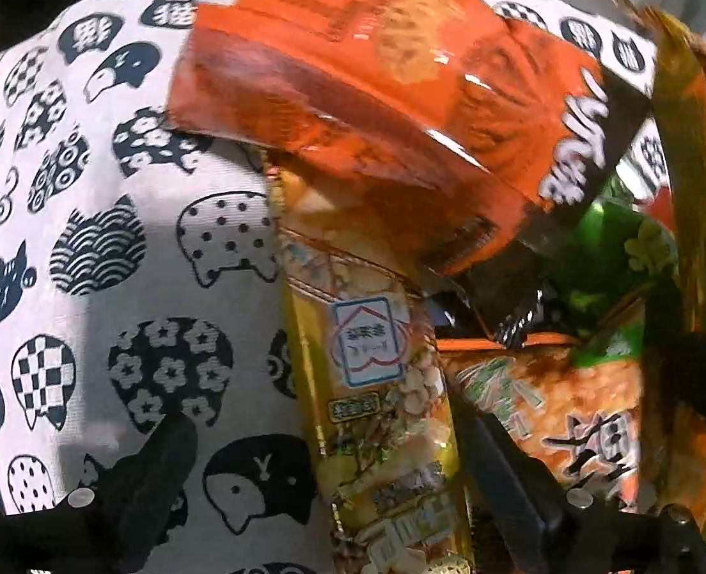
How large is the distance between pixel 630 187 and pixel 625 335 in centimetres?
11.6

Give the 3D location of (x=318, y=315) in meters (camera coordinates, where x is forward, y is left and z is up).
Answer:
(0.106, 0.009, -0.008)

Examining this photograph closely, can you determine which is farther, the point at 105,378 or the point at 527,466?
the point at 105,378

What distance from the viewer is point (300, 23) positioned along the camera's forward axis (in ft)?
0.232

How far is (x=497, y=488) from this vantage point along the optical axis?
82mm

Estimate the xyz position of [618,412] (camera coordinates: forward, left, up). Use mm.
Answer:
(89, -76, -34)

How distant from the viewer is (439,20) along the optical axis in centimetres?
6.9

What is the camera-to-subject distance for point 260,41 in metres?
0.073

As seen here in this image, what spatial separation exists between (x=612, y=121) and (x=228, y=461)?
0.150 metres

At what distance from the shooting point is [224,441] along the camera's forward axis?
0.375 ft

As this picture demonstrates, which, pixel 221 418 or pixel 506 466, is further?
pixel 221 418

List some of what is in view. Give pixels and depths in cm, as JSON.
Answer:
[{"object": "orange-green pack", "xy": [575, 423], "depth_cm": 9.5}, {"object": "orange bag", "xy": [364, 90], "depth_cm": 7.5}, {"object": "cat-print tablecloth", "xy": [109, 263], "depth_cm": 11.7}]

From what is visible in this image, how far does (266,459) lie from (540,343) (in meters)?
0.099

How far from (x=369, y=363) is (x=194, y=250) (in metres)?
0.072

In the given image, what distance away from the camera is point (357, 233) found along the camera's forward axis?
0.375ft

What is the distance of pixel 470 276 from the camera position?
0.362ft

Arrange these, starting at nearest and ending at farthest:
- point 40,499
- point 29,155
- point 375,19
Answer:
point 375,19 < point 40,499 < point 29,155

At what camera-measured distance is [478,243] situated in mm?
97
